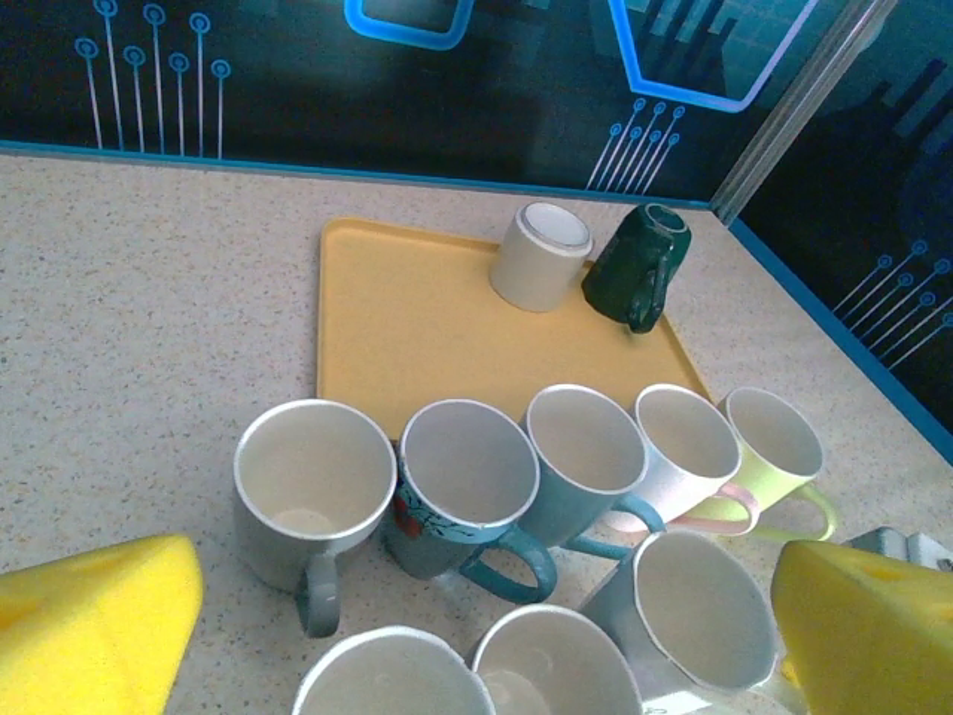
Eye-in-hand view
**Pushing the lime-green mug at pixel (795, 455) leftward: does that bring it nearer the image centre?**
Yes

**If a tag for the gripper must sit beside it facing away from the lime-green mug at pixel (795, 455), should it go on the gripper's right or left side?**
Left

